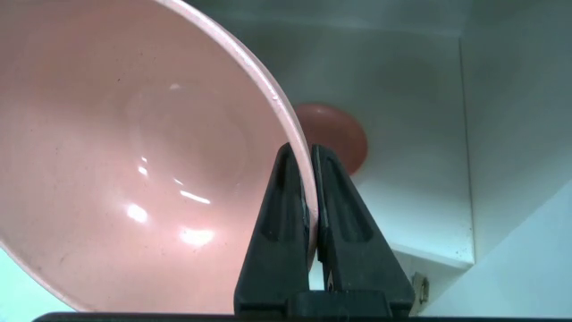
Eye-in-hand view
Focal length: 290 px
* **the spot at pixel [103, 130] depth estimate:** 0.155m
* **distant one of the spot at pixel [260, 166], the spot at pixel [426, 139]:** the spot at pixel [426, 139]
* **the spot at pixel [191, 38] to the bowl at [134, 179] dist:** 0.090m
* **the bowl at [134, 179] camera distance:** 0.165m
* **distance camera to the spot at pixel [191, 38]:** 0.118m
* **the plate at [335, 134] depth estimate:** 0.449m
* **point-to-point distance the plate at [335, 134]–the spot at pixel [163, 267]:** 0.340m
